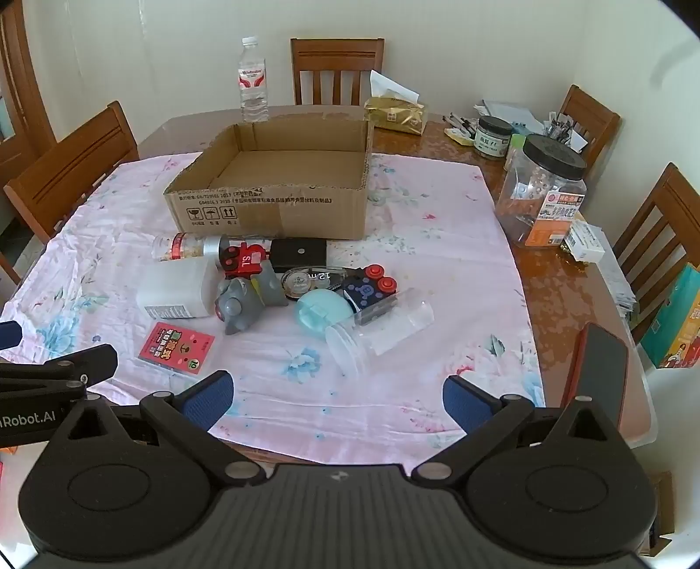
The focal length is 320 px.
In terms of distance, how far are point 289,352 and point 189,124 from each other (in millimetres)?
749

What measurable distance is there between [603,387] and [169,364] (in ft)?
1.477

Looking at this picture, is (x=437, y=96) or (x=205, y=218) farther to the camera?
(x=437, y=96)

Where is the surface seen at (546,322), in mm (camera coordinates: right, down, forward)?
(241, 26, 324)

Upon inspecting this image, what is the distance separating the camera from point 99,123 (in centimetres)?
55.4

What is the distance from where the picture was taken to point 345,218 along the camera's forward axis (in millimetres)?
368

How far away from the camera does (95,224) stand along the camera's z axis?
0.440m

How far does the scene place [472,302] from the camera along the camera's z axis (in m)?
0.342

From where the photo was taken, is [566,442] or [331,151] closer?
[566,442]

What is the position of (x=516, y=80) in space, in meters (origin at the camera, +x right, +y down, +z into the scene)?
(0.813, -1.012, 1.079)

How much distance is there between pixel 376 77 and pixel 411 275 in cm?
48.5

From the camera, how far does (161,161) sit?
1.840 ft

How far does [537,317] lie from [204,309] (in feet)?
1.210

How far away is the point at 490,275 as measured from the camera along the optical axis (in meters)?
0.368

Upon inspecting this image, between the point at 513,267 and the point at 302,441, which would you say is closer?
the point at 302,441

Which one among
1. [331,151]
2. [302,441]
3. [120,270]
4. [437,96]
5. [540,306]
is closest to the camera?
[302,441]

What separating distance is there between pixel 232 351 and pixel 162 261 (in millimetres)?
137

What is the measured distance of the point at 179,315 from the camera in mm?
317

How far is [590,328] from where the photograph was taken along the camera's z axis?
0.991ft

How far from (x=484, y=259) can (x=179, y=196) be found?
0.391m

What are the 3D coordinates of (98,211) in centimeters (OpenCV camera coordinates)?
(-44.6, -16.4, 46.5)

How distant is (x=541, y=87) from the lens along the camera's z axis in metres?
1.068

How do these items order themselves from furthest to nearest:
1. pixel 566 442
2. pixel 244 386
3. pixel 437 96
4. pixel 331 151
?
pixel 437 96 → pixel 331 151 → pixel 244 386 → pixel 566 442
